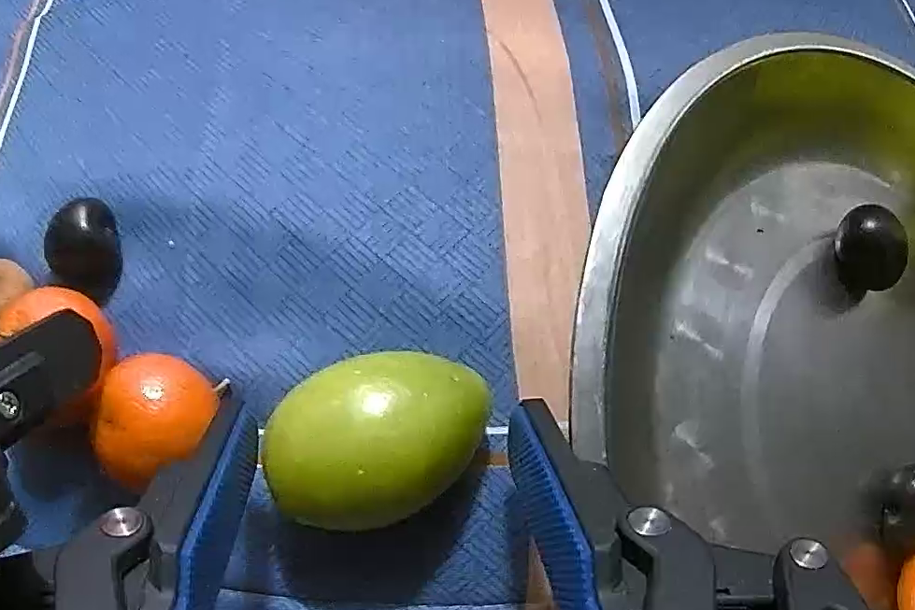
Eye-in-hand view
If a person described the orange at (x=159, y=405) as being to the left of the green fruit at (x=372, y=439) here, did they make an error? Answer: no
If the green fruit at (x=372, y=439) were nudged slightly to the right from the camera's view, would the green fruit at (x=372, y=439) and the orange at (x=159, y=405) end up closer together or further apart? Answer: further apart
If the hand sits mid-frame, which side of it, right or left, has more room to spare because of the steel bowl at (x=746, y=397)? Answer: left
